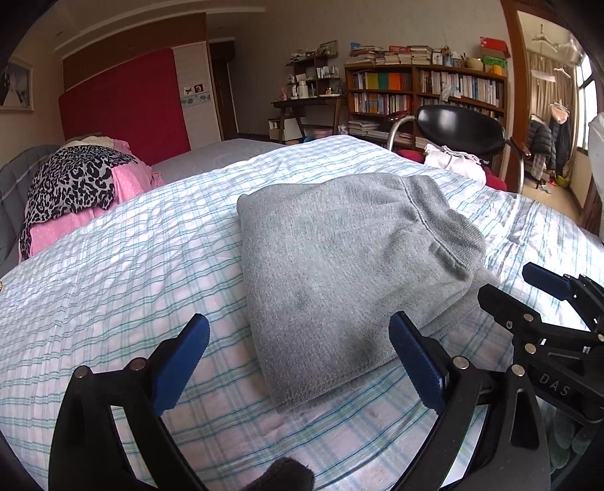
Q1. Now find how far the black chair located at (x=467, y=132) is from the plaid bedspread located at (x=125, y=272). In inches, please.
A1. roughly 48.6 in

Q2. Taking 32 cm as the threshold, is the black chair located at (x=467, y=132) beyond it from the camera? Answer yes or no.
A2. yes

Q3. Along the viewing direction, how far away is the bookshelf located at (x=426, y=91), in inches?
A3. roughly 55.4 in

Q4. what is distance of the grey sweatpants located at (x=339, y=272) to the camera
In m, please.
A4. roughly 0.182 m

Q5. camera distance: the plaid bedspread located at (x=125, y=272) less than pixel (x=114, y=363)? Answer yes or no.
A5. no

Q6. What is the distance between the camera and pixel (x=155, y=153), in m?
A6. roughly 2.535 m

